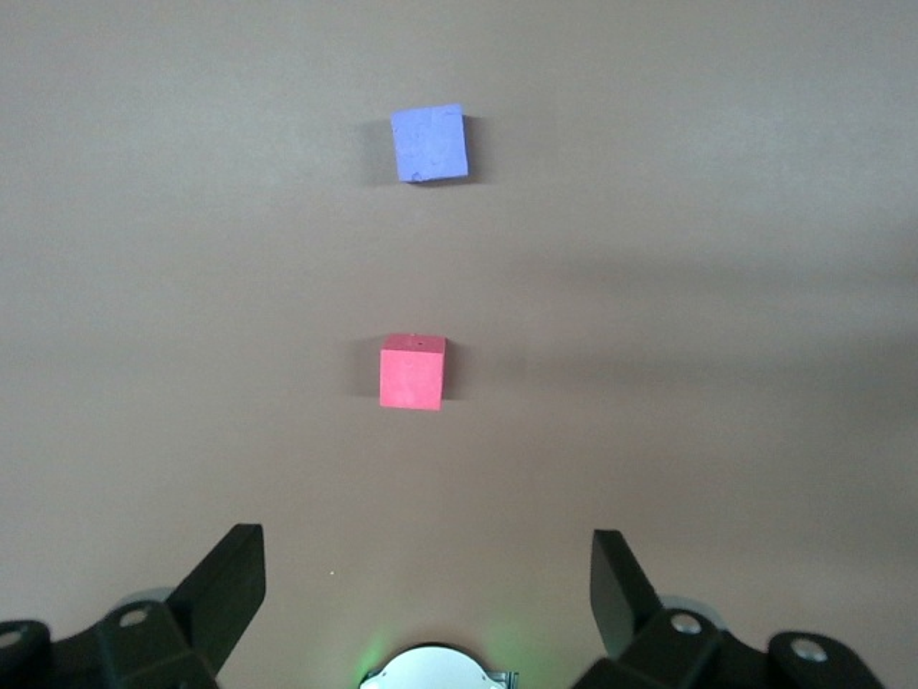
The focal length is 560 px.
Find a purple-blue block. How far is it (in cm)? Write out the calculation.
Pixel: (428, 135)
Opposite edges: (394, 148), (464, 139)
Apparent size = √((464 - 394)² + (148 - 139)²) = 71 px
True size ≈ 6.1 cm
Depth = focal length · true size / apparent size = 560 · 6.1 / 71 = 48.1 cm
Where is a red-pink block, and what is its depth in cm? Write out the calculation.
Pixel: (409, 358)
Opposite edges: (409, 408), (414, 335)
Apparent size = √((414 - 409)² + (408 - 335)²) = 73 px
True size ≈ 7.5 cm
Depth = focal length · true size / apparent size = 560 · 7.5 / 73 = 57.5 cm
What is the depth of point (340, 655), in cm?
70.3
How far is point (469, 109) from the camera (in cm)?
52.9
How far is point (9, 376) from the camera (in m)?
0.603
